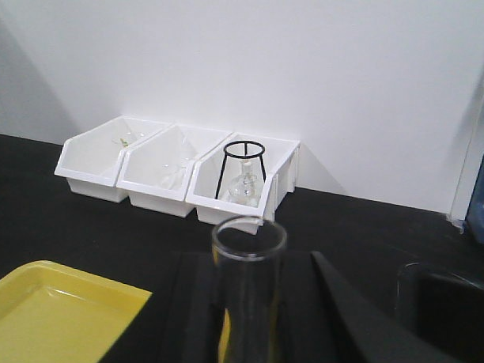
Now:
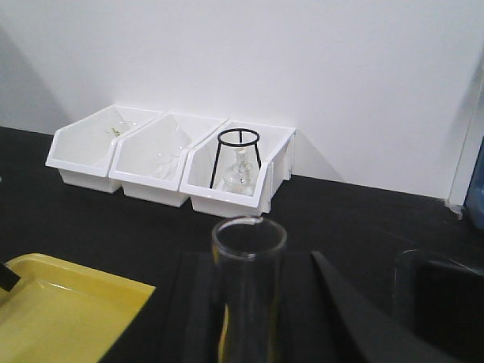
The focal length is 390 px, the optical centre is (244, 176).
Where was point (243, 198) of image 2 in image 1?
[248, 209]
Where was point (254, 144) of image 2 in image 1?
[259, 156]
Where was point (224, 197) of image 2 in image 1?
[229, 208]
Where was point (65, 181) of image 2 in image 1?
[72, 190]
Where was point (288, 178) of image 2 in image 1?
[292, 190]
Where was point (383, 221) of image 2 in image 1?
[385, 234]
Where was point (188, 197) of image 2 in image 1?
[194, 207]
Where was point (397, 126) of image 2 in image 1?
[399, 141]
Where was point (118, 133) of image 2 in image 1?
[126, 143]
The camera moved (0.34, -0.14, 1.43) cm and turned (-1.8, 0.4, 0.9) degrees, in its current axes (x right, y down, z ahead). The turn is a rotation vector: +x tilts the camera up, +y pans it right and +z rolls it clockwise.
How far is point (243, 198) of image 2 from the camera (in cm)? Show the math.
Same point in image 1: (248, 209)
Lens distortion: small
With the camera's turn undone = (248, 209) rotated by (1.8, -0.4, -0.9) degrees = (246, 197)
Disparity in x = 246 - 243 = 3 px, too small to triangulate
Depth by eye: about 67.1 cm
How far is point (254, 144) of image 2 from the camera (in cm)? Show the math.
Same point in image 1: (259, 156)
Lens distortion: small
With the camera's turn undone = (259, 156) rotated by (1.8, -0.4, -0.9) degrees = (256, 143)
Disparity in x = 256 - 254 = 2 px, too small to triangulate
Depth by eye: about 72.6 cm
